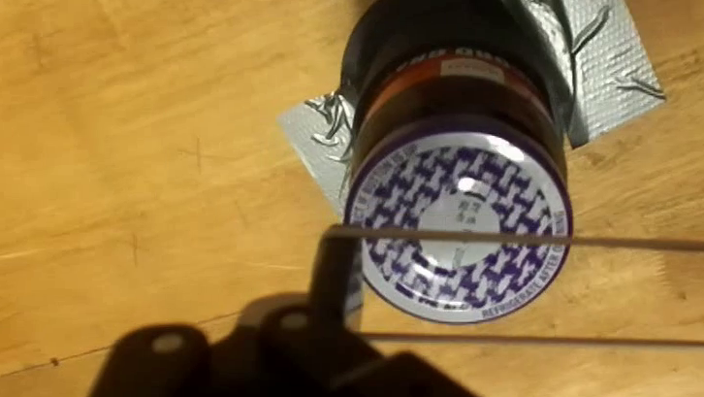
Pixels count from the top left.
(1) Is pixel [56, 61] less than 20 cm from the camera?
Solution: nope
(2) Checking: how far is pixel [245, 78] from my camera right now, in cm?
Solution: 33.2 cm
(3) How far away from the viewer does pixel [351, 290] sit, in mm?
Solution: 134 mm
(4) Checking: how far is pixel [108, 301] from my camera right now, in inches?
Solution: 15.9 in
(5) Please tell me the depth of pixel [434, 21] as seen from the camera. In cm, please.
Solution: 26.5 cm
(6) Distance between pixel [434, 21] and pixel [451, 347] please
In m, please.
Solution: 0.198 m
